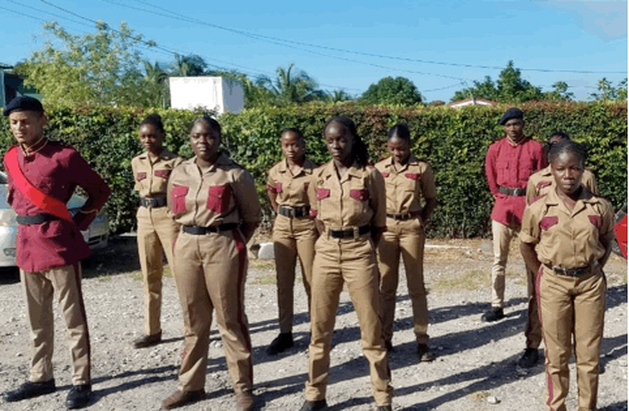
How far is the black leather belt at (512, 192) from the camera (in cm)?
646.3
